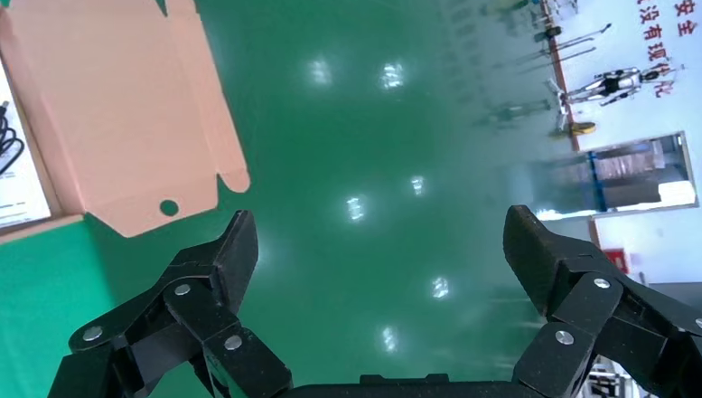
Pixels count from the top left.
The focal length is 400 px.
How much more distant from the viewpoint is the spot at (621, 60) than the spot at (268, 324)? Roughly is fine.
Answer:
3.4 m
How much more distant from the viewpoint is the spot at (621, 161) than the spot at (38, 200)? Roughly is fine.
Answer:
3.8 m
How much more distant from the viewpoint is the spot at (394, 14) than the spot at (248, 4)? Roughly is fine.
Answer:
0.5 m
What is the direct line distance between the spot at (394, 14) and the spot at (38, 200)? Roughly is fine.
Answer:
1.1 m
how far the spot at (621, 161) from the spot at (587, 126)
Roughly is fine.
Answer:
0.5 m
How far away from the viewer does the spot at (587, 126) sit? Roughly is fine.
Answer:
4.4 m
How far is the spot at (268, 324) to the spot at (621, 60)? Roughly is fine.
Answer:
4.9 m
